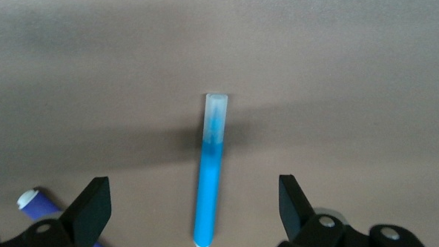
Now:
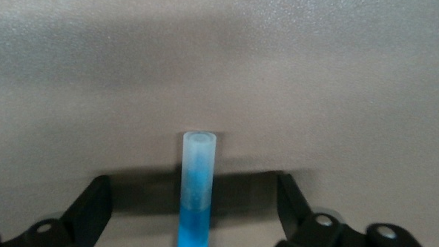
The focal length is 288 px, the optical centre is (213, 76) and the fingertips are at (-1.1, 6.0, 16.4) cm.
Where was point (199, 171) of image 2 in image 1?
[217, 118]
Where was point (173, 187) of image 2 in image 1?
[196, 129]
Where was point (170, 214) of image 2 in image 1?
[193, 148]
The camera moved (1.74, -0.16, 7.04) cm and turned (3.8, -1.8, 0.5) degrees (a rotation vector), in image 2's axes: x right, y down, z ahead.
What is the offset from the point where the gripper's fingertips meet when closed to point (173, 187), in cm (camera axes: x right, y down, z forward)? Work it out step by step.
In image 1: (196, 129)
Lens distortion: small
With the camera's turn undone = (196, 129) rotated by (-3.8, 1.8, -0.5) degrees = (205, 149)
Disparity in y = 149 - 187 = -38 px
Pixels from centre = 149 - 76 = 73 px
Depth = (focal length * move down - pixels from centre * move ahead) / disparity = (288 * (-0.16) - 73 * 7.04) / (-38) = (-46.08 - 513.92) / (-38) = -560 / (-38) = 14.7 cm
Right of the camera = (x - centre x) * depth / focal length = (173 - 213) * 14.7 / 288 = -2.0 cm
Down from the camera = (y - centre y) * depth / focal length = (187 - 76) * 14.7 / 288 = 5.7 cm
From the fingertips = (right, down, depth) - fingertips = (-2.0, 5.7, 14.7) - (-1.1, 6.0, 16.4) = (-0.9, -0.3, -1.7) cm
Between the fingers? yes
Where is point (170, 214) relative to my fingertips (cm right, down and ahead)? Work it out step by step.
In image 1: (193, 148)
Lens distortion: small
With the camera's turn undone = (193, 148) rotated by (-3.8, 1.8, -0.5) degrees = (203, 169)
Disparity in y = 169 - 214 = -45 px
Pixels from centre = 169 - 76 = 93 px
Depth = (focal length * move down - pixels from centre * move ahead) / disparity = (288 * (-0.16) - 93 * 7.04) / (-45) = (-46.08 - 654.72) / (-45) = -700.8 / (-45) = 15.6 cm
Right of the camera = (x - centre x) * depth / focal length = (170 - 213) * 15.6 / 288 = -2.3 cm
Down from the camera = (y - centre y) * depth / focal length = (214 - 76) * 15.6 / 288 = 7.5 cm
From the fingertips = (right, down, depth) - fingertips = (-2.3, 7.5, 15.6) - (-1.1, 6.0, 16.4) = (-1.2, 1.5, -0.8) cm
Between the fingers? maybe
